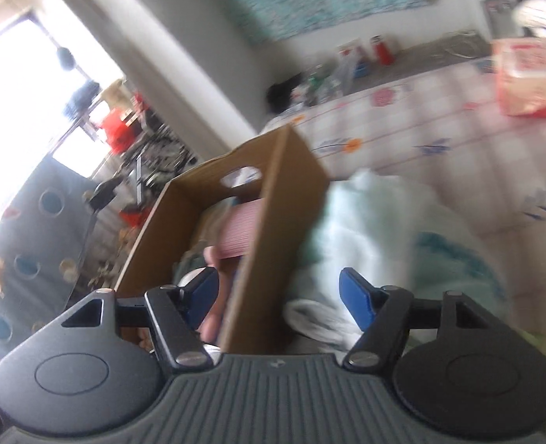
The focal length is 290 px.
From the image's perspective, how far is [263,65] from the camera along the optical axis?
1.964m

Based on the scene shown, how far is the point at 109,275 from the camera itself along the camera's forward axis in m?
2.244

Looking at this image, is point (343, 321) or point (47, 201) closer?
point (343, 321)

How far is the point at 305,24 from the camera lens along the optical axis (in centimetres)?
160.5

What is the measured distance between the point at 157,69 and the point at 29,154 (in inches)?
65.08

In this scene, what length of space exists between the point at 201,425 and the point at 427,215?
26.4 cm

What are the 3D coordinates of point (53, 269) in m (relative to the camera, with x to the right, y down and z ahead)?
(-1.913, 0.444, 2.010)

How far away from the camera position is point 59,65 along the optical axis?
1.992 m

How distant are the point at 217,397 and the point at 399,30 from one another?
6.278 feet

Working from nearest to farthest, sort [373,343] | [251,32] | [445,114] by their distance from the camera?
[373,343] < [445,114] < [251,32]

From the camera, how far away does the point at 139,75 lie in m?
1.558

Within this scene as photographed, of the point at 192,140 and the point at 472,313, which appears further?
the point at 192,140

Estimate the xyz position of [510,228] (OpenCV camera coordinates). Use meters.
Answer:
(0.256, 0.011, 0.241)

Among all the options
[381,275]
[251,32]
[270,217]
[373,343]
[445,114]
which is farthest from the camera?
[251,32]

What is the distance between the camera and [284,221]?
0.324 m

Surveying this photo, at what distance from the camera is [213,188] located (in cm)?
56.7

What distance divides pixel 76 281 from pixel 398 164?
106.34 inches

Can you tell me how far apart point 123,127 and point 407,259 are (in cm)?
253.8

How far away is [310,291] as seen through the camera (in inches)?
10.18

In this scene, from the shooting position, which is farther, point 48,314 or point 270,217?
point 48,314

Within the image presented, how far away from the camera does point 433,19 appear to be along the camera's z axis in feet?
3.926

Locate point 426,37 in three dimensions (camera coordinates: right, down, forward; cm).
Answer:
(91.7, -108.9, 131.4)

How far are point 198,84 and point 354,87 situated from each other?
3.133 feet
